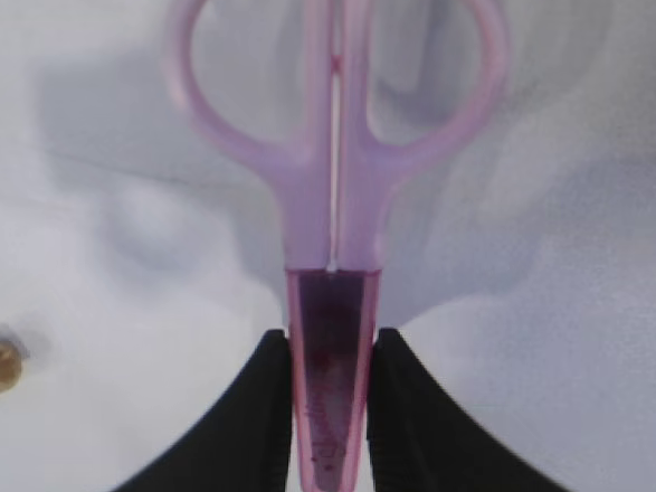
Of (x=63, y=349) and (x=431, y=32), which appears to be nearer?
(x=431, y=32)

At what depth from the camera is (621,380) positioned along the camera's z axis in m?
0.138

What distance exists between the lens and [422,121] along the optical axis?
0.111m

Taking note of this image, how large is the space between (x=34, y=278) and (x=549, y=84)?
12.5cm

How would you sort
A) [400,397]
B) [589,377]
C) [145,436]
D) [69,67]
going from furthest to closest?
[145,436] → [589,377] → [69,67] → [400,397]

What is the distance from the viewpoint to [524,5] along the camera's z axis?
0.100m

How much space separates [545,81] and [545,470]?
0.107m

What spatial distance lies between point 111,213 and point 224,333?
0.132 ft

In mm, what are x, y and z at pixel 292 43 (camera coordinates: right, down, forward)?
(-7, -39, 106)

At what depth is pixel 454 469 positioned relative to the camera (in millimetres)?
70

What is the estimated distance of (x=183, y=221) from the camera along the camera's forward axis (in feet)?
0.414

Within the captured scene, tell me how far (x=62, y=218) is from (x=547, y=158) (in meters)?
0.108

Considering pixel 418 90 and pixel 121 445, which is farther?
pixel 121 445

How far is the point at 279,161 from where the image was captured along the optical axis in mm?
115

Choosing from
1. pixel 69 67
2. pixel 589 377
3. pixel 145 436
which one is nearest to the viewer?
pixel 69 67

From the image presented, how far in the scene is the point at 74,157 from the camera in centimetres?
12.1

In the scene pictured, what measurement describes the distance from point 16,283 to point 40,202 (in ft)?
0.081

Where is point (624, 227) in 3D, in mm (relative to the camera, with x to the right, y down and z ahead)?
(64, -4, 119)

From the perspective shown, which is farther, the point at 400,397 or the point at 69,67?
the point at 69,67

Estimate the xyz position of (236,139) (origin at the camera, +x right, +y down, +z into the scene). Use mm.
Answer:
(-19, -22, 115)

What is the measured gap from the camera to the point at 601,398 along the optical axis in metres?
0.141

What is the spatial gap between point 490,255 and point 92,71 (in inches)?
3.68

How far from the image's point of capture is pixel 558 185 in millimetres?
115
